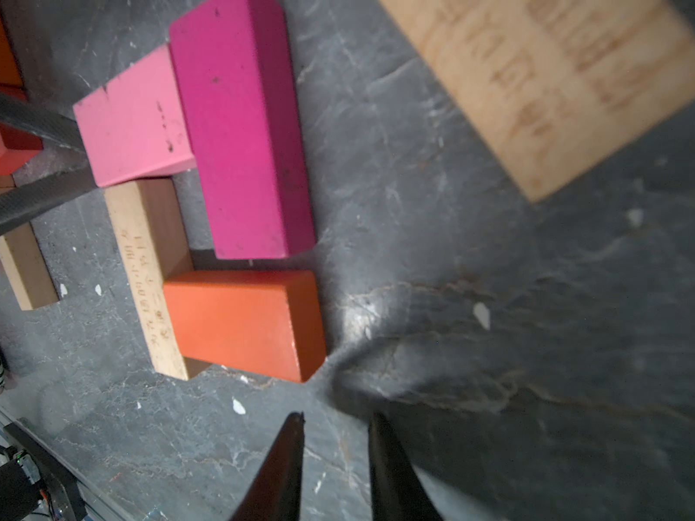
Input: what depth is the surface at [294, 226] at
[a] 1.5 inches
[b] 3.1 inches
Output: [b] 3.1 inches
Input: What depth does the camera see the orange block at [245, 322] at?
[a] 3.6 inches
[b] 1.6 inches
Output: [a] 3.6 inches
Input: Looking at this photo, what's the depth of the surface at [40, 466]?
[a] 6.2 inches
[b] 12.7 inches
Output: [b] 12.7 inches
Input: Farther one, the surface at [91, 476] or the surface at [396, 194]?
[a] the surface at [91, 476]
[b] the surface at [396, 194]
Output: [a] the surface at [91, 476]
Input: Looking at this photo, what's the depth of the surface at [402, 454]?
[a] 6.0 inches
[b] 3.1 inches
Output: [b] 3.1 inches
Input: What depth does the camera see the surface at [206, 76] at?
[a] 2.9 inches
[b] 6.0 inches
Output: [a] 2.9 inches
